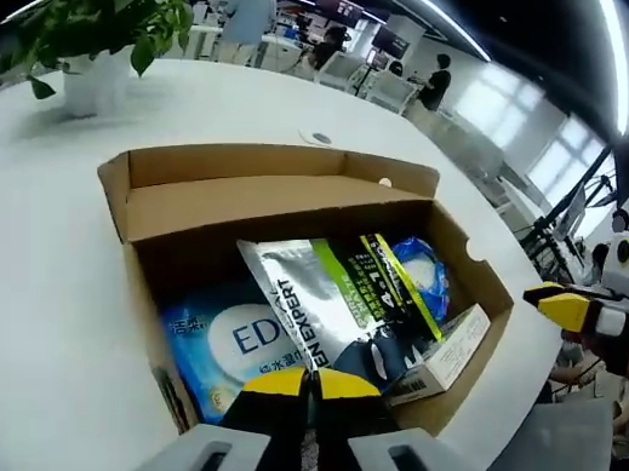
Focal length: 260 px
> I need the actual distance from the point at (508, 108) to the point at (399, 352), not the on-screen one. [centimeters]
Roughly 504.1 cm
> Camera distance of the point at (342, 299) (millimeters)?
Roughly 154 mm
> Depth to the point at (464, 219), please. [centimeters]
Roughly 52.8 cm
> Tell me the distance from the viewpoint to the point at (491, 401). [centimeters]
Roughly 21.1 cm
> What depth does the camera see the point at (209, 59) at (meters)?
Roughly 2.327 m
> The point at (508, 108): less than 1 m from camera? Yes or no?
No
